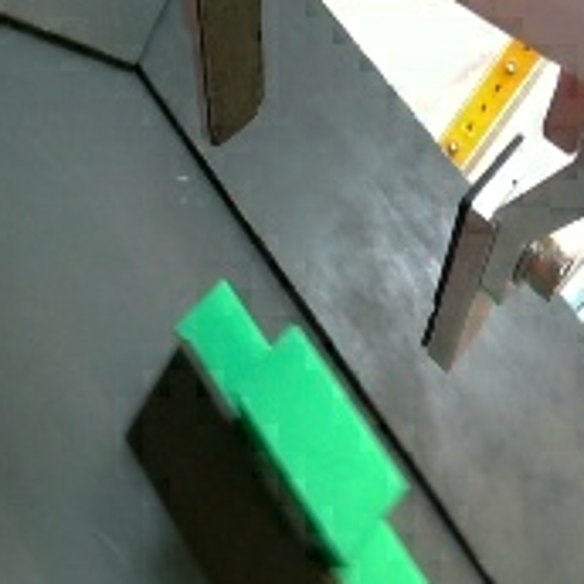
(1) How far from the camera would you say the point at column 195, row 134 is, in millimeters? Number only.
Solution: 503
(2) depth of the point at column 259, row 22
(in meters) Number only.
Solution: 0.151
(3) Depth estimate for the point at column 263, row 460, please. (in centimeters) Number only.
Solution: 21.5
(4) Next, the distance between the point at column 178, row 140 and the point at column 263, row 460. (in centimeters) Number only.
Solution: 33.5
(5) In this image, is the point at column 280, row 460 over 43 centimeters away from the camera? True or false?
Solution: false
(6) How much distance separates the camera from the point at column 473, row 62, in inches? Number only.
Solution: 24.1
